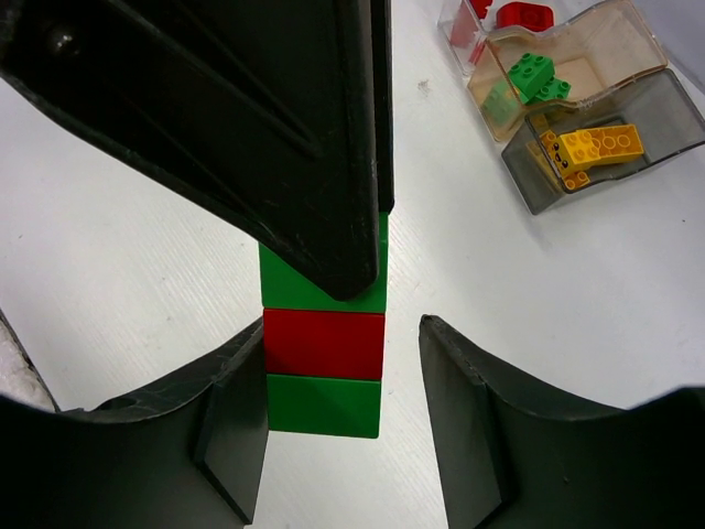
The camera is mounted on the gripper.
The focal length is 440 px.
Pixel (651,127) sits 16.9 inches from the camera.
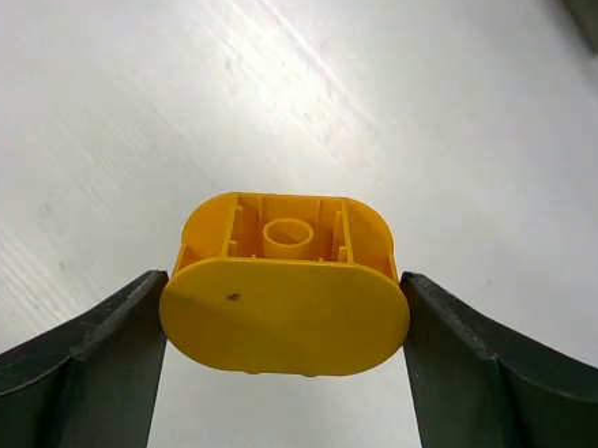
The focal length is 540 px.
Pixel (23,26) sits 12.8 inches from the camera.
